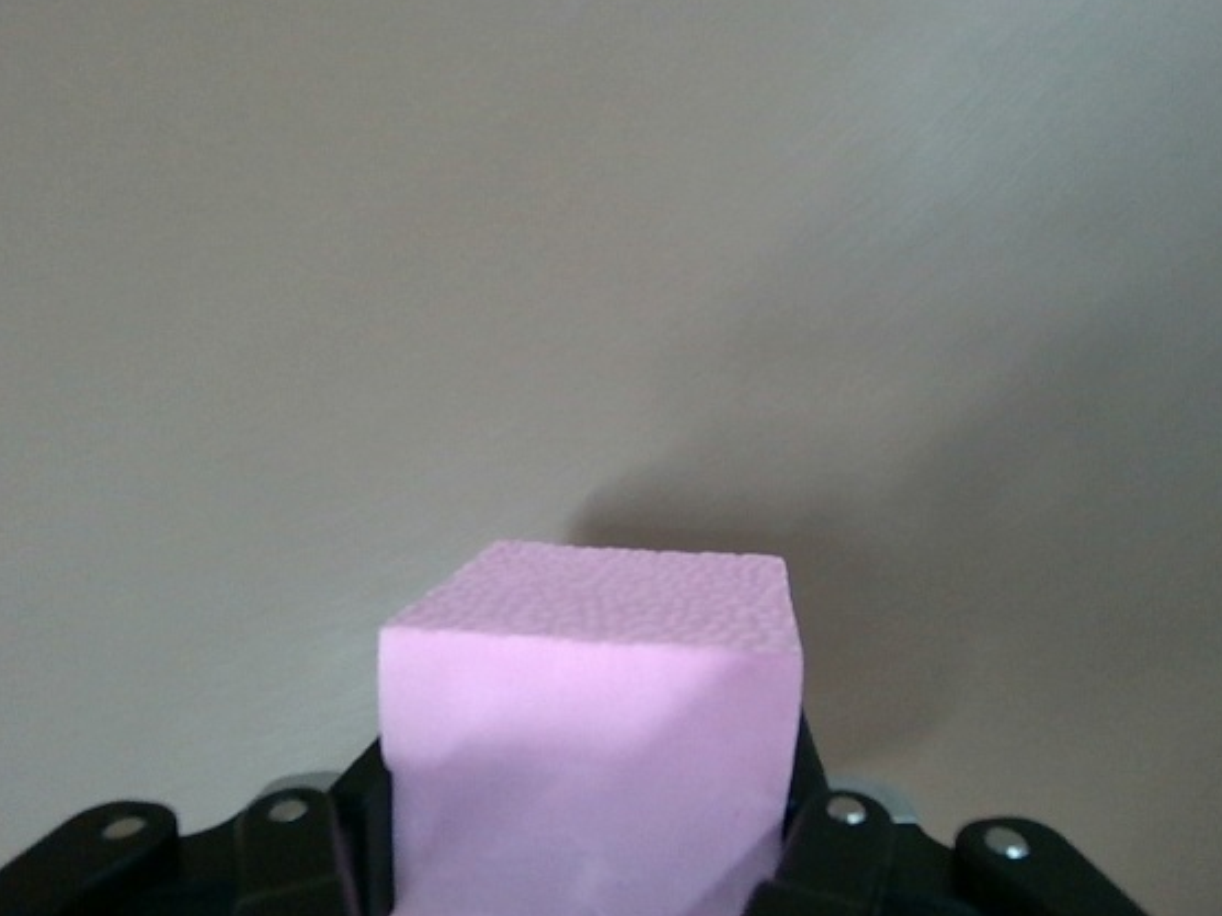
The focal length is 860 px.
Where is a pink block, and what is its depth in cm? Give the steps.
Location: (591, 703)
Opposite edges: (384, 746), (793, 746)
Apparent size = 793 - 384 = 409 px
Physical size ≈ 5.6 cm
Distance from the camera = focal length * physical size / apparent size = 860 * 5.6 / 409 = 11.8 cm
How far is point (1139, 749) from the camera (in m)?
0.193
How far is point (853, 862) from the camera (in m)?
0.102
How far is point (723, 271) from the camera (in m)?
0.207
